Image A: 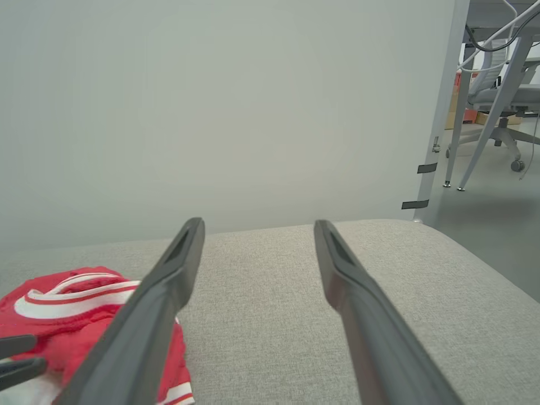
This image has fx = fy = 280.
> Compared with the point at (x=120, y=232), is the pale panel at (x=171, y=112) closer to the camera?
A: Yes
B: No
A
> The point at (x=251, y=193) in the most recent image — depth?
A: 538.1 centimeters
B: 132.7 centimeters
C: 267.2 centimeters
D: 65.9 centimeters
D
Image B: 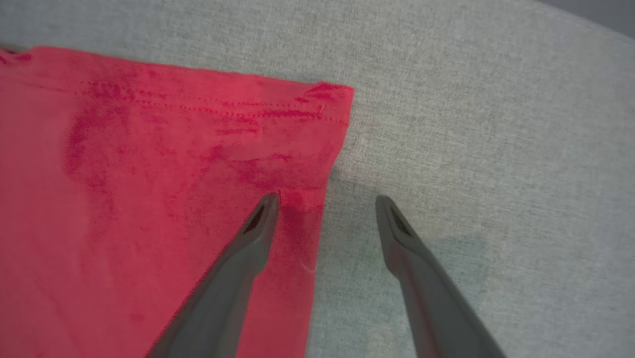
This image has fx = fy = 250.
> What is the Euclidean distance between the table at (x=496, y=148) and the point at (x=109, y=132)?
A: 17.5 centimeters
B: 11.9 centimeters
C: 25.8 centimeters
A
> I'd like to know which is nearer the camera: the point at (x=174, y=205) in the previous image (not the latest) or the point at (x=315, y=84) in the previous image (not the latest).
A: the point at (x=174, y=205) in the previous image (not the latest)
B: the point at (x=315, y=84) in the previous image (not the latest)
B
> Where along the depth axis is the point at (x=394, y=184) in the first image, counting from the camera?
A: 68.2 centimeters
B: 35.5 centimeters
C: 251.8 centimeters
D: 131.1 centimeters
A
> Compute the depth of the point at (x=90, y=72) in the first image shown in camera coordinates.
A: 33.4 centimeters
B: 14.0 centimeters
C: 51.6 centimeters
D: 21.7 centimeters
C
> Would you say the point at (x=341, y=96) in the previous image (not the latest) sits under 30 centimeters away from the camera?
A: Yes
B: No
B
